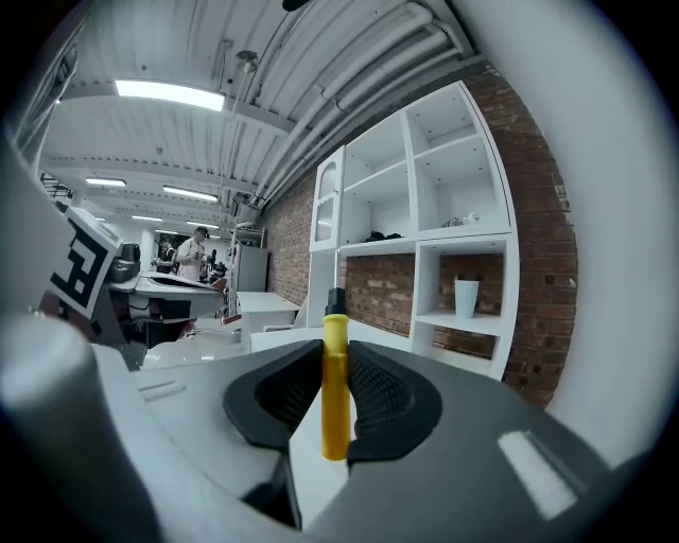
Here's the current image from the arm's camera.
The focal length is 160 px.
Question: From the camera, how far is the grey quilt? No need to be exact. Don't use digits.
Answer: Not visible

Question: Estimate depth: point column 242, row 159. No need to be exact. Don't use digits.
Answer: Two hundred fifteen centimetres

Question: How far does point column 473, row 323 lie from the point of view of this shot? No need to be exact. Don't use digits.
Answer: Thirty-eight centimetres

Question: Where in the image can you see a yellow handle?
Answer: column 334, row 388

